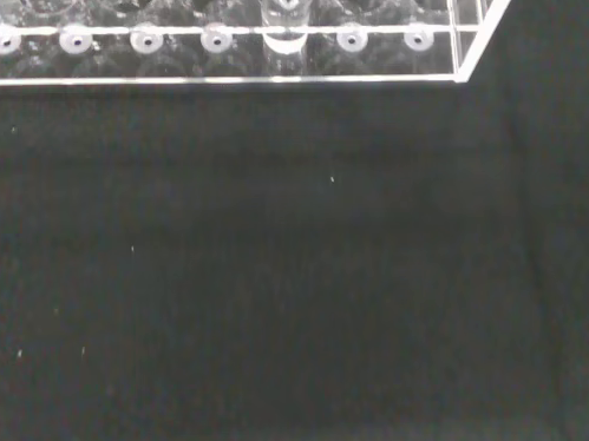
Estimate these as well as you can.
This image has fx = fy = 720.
Input: Checking: how far is the point at column 581, row 275 from the point at column 222, row 406, in cm?
Output: About 12.5 centimetres
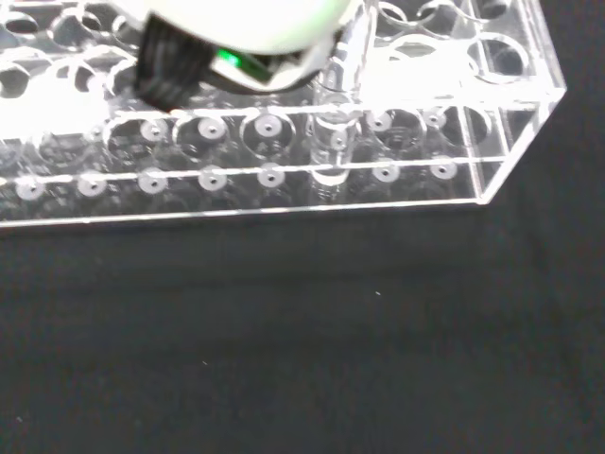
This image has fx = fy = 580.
Input: Checking: how far is the point at column 446, row 381 from the point at column 190, row 279, in cm?
Output: About 10.3 centimetres
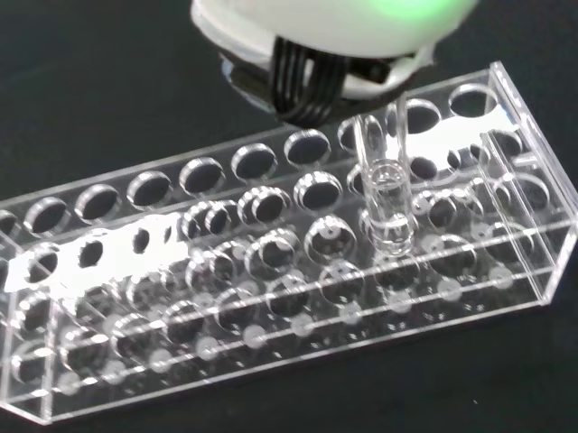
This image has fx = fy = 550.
Input: Checking: how far is the point at column 564, row 179 from the point at column 249, row 388, in cm?
Output: About 16.2 centimetres
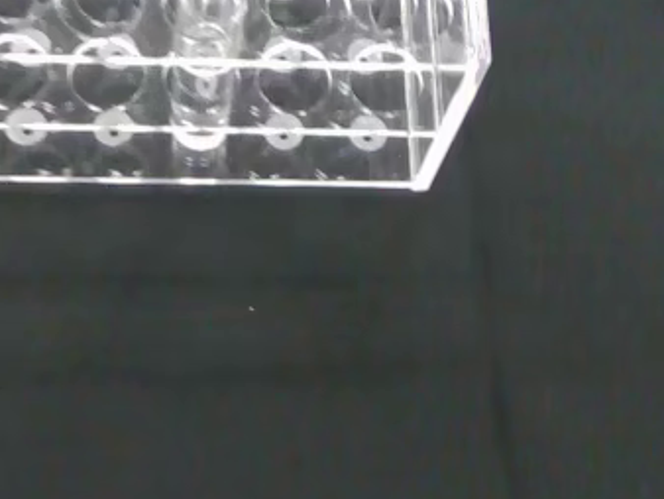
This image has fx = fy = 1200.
Input: Checking: how far is the point at column 52, row 228 from the point at column 492, row 16, in cm?
Output: About 14.7 centimetres
